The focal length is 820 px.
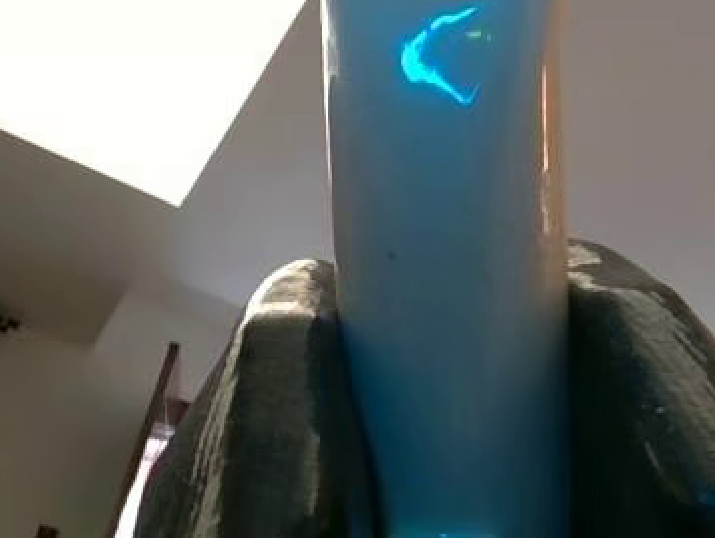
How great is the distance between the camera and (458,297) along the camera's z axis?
0.232 ft

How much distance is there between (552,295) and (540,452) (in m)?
0.014

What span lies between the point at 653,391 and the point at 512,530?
0.019 meters

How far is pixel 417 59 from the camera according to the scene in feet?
0.240

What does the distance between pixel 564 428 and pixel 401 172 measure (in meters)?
0.028

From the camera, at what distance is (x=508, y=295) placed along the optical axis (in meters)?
0.070

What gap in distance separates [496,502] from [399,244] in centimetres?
2.4

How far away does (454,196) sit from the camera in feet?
0.233

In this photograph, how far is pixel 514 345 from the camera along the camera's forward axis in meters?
0.071

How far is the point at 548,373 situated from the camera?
72mm

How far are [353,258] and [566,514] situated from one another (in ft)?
0.101

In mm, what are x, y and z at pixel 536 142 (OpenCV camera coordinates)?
(16, -11, 72)

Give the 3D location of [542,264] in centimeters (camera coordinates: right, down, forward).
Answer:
(1.6, 0.0, 7.1)

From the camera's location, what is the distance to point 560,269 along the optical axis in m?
0.071

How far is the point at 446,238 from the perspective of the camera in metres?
0.071

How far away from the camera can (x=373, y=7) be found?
74 mm

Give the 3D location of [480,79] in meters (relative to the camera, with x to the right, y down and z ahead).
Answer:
(0.011, -0.016, 0.072)
